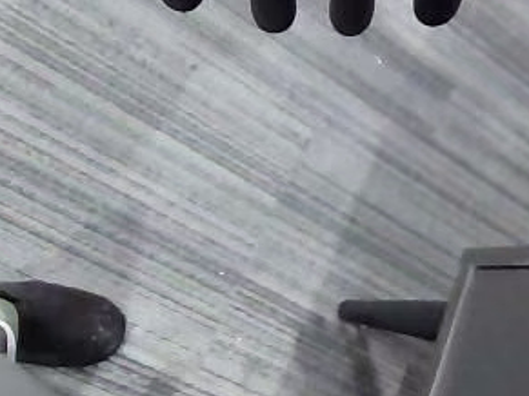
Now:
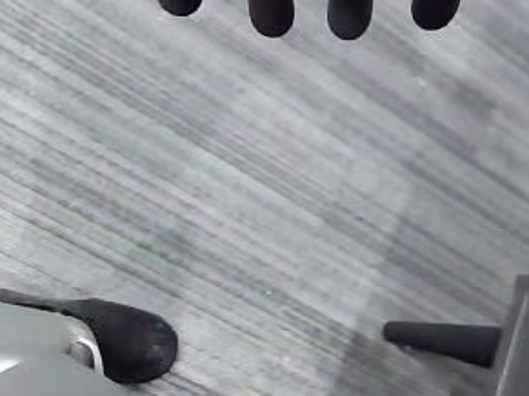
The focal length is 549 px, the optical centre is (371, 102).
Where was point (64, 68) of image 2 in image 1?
[3, 41]
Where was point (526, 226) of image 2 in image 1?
[483, 205]
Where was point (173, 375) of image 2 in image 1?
[120, 357]
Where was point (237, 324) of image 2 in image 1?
[188, 304]
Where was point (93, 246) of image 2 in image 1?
[35, 226]
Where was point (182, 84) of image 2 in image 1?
[131, 60]
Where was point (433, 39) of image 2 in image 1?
[393, 19]
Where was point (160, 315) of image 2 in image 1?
[107, 297]
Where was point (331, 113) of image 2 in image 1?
[288, 92]
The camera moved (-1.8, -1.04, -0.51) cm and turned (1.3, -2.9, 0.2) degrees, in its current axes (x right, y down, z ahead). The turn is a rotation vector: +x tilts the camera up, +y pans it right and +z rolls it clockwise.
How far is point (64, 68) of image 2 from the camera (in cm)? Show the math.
In image 1: (3, 41)
Lens distortion: small
Corrected for the turn = (3, 41) rotated by (-1.3, 2.9, -0.2) degrees = (43, 56)
Parallax in x = 43 - 64 = -21 px
Pixels from centre = 43 - 371 = -328 px
Depth = (focal length × move right - pixels from centre × move ahead) / parallax = (549 × (-1.8) - (-328) × (-0.51)) / (-21) = (-988.2 - 167.28) / (-21) = -1155.48 / (-21) = 55.0 cm
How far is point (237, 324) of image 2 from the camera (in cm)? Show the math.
In image 1: (188, 304)
Lens distortion: small
Corrected for the turn = (188, 304) rotated by (-1.3, 2.9, -0.2) degrees = (218, 316)
Parallax in x = 218 - 237 = -19 px
Pixels from centre = 218 - 371 = -153 px
Depth = (focal length × move right - pixels from centre × move ahead) / parallax = (549 × (-1.8) - (-153) × (-0.51)) / (-19) = (-988.2 - 78.03) / (-19) = -1066.23 / (-19) = 56.1 cm
